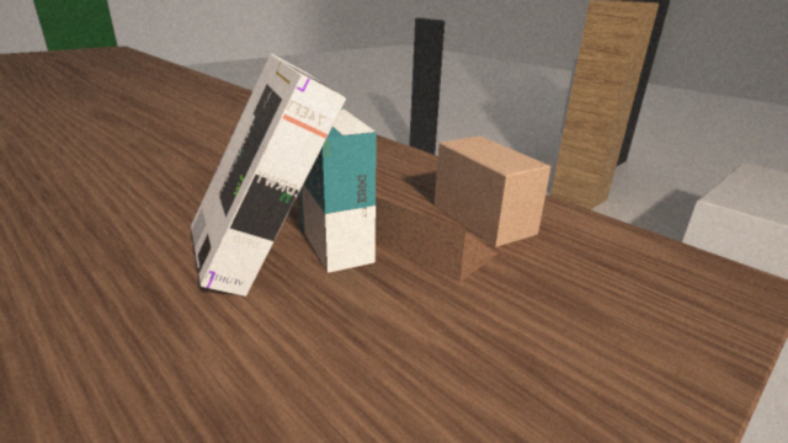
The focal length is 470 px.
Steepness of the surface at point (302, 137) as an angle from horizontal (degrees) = 90
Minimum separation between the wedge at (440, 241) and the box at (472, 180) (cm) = 0.6
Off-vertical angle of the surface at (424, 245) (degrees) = 0
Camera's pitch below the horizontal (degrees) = 27
